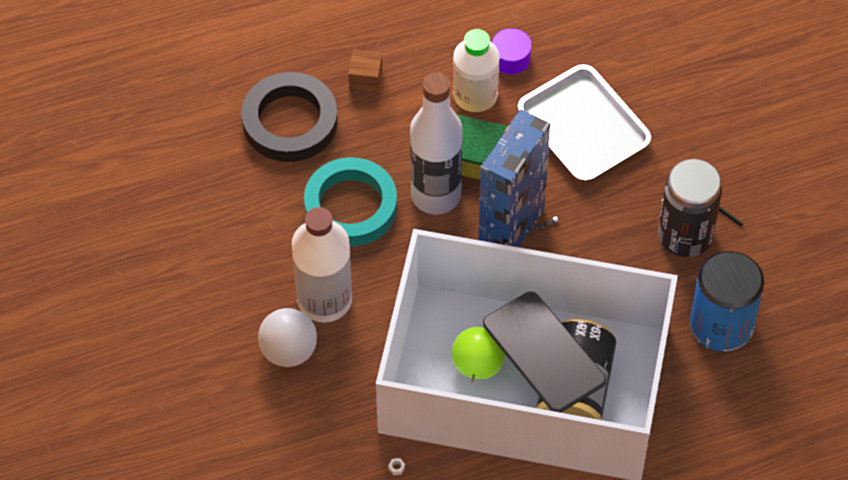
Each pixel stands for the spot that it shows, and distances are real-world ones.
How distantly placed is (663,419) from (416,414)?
11.31 inches

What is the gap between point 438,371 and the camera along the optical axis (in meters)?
2.817

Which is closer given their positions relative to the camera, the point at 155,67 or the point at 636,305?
the point at 636,305

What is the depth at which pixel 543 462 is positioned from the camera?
2758 mm

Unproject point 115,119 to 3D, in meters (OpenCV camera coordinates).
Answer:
(-0.375, -0.147, 2.999)

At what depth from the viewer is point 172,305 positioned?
286.6 cm

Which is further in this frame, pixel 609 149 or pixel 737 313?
pixel 609 149

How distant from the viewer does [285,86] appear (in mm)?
2996

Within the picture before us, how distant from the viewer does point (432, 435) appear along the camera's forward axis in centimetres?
275.7

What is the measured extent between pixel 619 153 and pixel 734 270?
27.4 centimetres

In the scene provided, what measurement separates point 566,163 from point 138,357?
55.8cm

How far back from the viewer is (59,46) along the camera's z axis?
10.022 ft

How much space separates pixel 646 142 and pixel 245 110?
48.4 centimetres

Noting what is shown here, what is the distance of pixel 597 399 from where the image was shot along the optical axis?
8.958 feet

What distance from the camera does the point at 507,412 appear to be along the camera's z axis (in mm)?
2672

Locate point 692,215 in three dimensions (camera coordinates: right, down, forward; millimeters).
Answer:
(306, -28, 2810)
